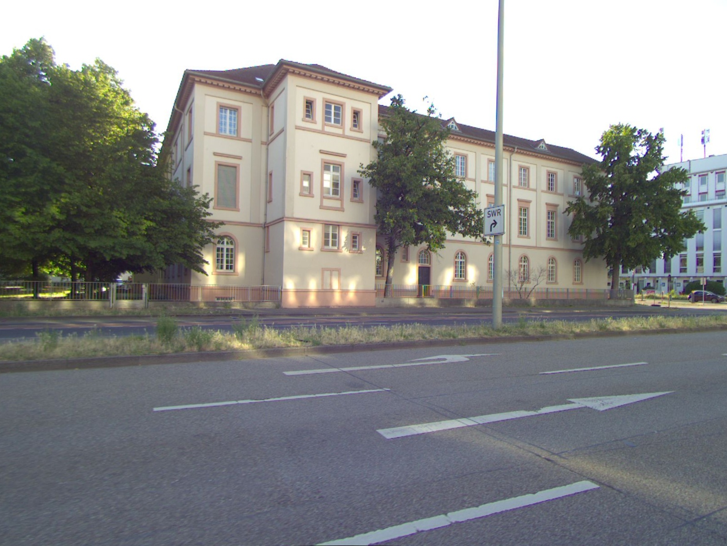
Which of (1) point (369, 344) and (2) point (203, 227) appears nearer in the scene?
(1) point (369, 344)

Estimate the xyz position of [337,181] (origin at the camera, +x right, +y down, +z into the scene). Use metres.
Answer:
(-1.52, -5.17, 26.34)

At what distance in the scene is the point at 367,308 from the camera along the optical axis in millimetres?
23944

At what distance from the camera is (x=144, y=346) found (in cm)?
760

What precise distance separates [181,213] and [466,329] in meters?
16.7

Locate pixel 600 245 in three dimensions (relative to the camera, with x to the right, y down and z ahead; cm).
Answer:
(2026, -228, 3913)

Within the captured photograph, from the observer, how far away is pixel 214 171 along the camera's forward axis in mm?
26345

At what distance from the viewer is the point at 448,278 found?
35.4 m

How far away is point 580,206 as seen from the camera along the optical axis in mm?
39269

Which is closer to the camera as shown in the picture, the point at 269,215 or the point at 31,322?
the point at 31,322

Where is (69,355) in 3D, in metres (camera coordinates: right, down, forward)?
(-4.55, 1.22, 6.76)

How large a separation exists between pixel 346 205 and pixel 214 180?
795cm

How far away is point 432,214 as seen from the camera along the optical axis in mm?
26833

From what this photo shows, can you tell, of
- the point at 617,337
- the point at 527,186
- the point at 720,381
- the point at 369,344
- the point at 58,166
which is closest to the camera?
the point at 720,381

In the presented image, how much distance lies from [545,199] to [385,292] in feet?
67.7

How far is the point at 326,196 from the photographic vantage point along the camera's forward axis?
2580 centimetres

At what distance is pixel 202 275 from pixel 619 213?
34546mm

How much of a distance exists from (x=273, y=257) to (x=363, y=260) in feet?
17.6

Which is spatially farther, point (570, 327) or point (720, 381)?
point (570, 327)

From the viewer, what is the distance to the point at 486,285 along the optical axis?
37.4 metres

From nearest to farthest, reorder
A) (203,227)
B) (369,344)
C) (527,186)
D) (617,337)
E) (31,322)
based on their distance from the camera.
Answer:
(369,344)
(617,337)
(31,322)
(203,227)
(527,186)

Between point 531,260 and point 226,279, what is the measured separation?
2671 cm

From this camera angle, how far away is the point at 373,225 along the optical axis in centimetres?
2725
